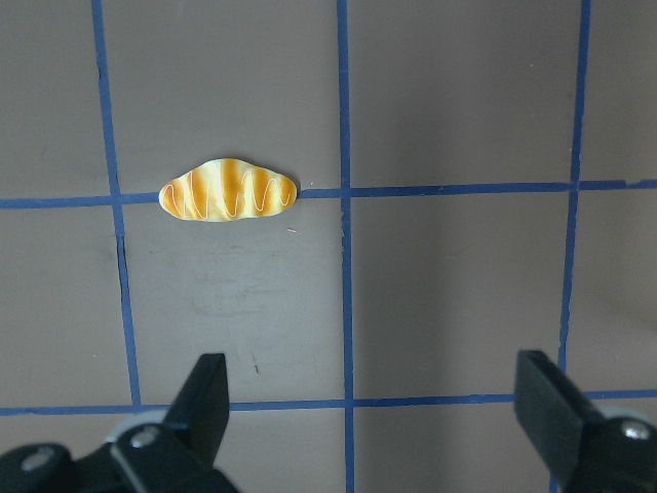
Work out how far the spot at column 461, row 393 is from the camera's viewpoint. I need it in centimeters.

roughly 53.7 centimeters

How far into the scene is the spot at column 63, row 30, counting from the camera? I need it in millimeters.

roughly 464 millimeters

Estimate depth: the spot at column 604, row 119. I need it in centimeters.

roughly 48.3 centimeters

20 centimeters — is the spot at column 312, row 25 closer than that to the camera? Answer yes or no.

no

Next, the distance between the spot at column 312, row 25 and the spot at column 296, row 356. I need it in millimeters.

roughly 342 millimeters

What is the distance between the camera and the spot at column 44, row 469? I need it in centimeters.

roughly 8.8 centimeters

